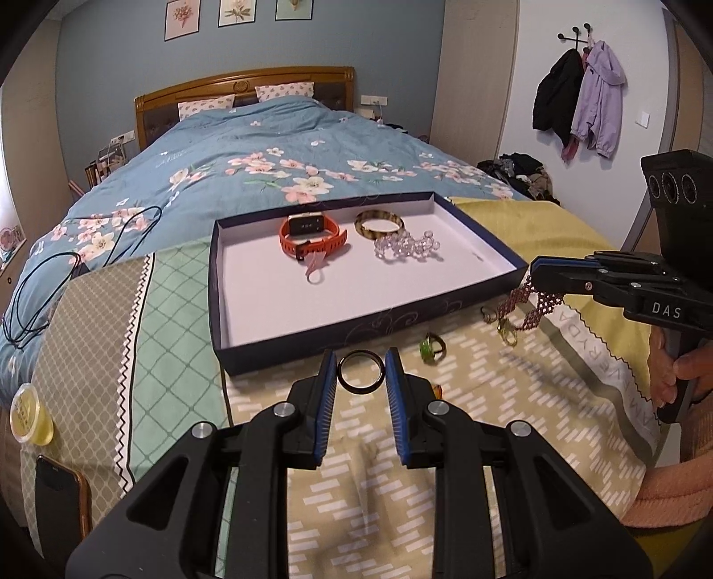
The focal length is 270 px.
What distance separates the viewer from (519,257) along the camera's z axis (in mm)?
260

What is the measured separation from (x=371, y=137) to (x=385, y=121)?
4.422ft

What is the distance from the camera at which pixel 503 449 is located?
62mm

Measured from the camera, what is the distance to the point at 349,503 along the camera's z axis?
11.7 centimetres

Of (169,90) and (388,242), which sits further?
(169,90)

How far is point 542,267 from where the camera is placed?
0.144 meters

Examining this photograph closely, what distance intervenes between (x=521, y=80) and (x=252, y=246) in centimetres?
213.4

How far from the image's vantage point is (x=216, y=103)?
1426 mm

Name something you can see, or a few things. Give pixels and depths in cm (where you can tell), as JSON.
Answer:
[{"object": "green ring", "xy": [432, 348]}, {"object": "patterned cloth", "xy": [512, 401], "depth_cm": 17.0}, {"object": "clear bead bracelet", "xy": [408, 247]}, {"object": "small pink ring", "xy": [315, 275]}, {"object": "black ring", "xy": [360, 372]}, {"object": "orange watch", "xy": [312, 236]}]

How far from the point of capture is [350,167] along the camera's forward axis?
835 millimetres

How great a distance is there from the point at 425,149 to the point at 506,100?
1169 millimetres

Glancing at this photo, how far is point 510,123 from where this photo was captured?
152.7cm

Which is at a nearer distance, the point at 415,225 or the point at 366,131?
the point at 415,225

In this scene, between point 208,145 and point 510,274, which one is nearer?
point 510,274

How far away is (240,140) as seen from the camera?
36.78 inches

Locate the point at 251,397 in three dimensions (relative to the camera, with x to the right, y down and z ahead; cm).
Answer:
(-7.3, 7.4, 16.3)

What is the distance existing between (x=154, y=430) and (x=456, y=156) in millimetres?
2614

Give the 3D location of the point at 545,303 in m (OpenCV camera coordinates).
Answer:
(0.132, 0.012, 0.163)
